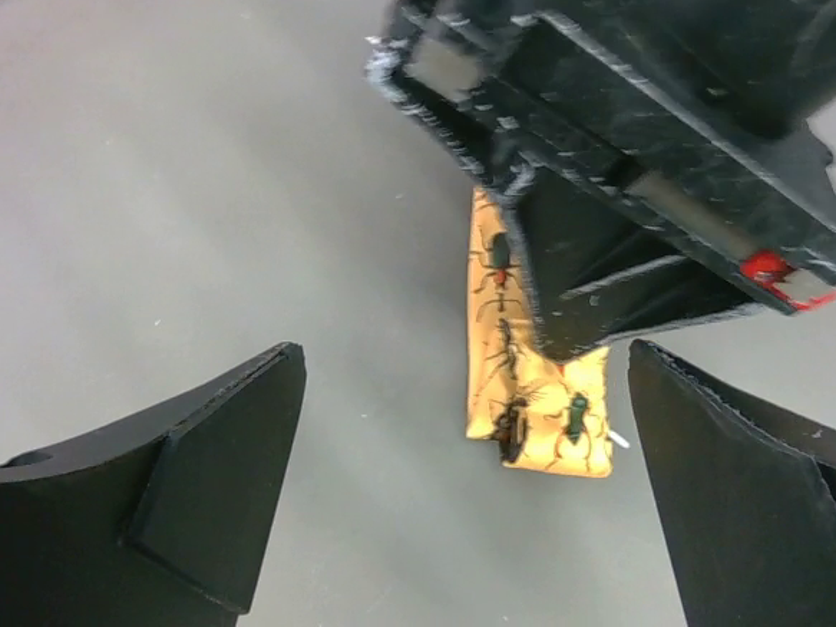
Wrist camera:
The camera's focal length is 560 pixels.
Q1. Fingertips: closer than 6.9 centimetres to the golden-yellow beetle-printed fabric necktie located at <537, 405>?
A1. Yes.

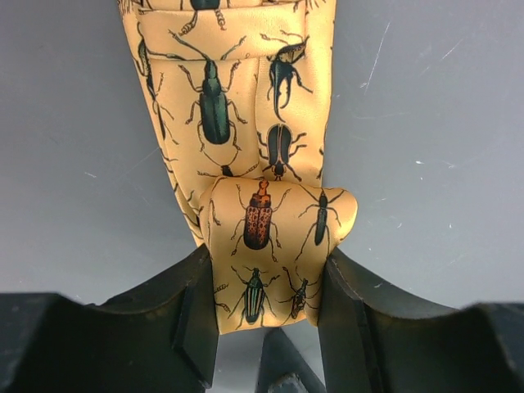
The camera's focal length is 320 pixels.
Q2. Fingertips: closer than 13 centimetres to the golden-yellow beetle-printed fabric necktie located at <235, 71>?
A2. Yes.

